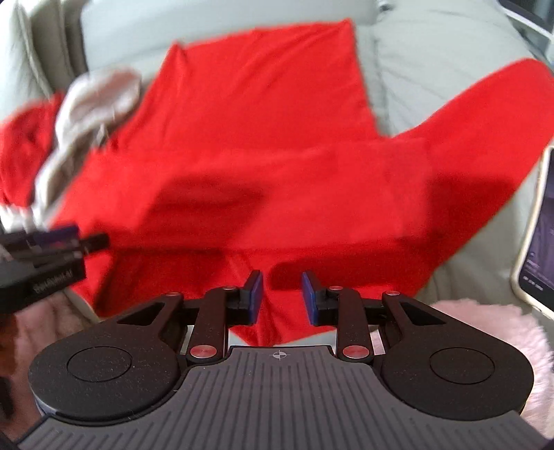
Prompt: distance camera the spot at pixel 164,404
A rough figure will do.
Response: 4 centimetres

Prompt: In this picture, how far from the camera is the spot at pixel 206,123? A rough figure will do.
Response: 31 centimetres

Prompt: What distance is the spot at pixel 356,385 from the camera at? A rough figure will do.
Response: 5 centimetres

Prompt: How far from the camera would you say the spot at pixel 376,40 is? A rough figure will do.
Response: 39 centimetres

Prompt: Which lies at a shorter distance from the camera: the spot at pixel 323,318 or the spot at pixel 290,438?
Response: the spot at pixel 290,438

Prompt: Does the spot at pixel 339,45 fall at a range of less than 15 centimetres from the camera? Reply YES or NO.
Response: NO

